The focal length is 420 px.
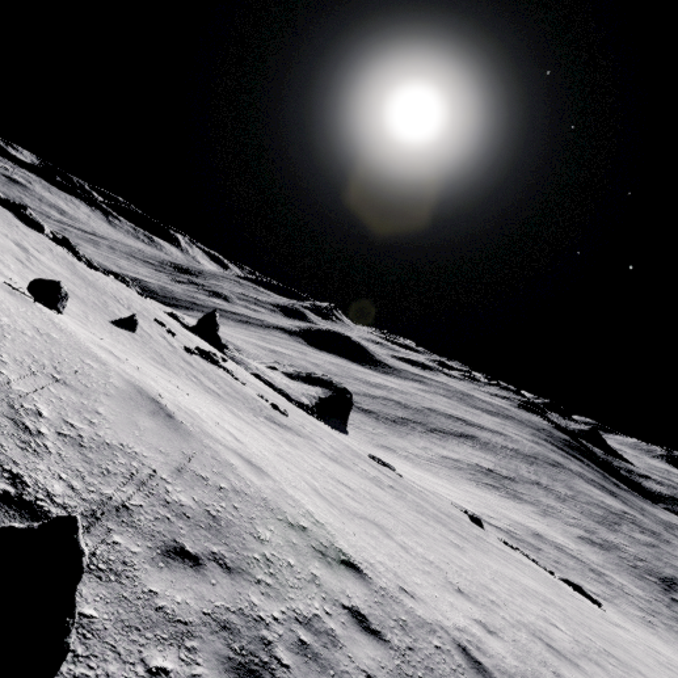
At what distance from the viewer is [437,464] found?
2106 inches

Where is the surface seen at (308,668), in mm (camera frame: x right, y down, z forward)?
(-261, 2906, 3493)

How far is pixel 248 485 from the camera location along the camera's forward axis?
574 centimetres

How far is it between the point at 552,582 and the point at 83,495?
18.8 meters

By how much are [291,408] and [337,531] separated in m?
16.3

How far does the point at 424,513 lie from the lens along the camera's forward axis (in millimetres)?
14873

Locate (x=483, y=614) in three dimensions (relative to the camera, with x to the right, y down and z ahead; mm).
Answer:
(2907, 5573, 7985)

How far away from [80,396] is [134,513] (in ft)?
5.93

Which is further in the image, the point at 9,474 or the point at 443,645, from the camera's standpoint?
the point at 443,645

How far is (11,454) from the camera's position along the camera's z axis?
335cm

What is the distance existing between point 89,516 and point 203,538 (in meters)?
1.13

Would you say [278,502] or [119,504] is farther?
[278,502]

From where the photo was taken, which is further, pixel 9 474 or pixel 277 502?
pixel 277 502

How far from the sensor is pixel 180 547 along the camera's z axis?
3.76 meters

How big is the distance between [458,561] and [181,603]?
979cm

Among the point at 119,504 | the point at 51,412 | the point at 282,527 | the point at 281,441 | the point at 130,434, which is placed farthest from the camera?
the point at 281,441

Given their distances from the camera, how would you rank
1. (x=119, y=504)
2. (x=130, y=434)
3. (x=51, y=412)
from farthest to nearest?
(x=130, y=434) > (x=51, y=412) > (x=119, y=504)

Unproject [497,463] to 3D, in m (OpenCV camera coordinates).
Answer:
(26.38, 21.03, 67.54)

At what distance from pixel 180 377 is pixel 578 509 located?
6281cm

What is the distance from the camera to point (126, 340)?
1149 centimetres

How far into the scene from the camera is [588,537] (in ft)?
146

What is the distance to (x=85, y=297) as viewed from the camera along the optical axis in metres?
12.9

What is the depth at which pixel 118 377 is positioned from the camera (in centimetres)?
596
